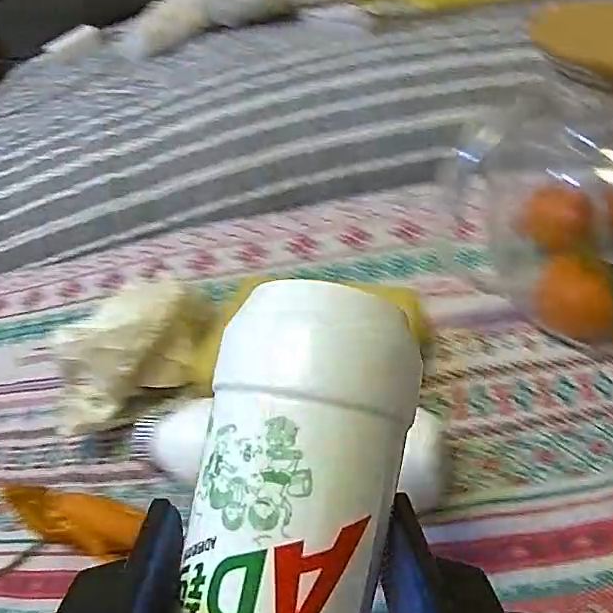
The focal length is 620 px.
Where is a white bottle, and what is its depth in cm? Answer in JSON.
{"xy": [317, 374], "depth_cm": 9.7}
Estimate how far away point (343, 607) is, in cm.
9.5
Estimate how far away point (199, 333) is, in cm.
28.8
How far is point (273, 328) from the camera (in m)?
0.102
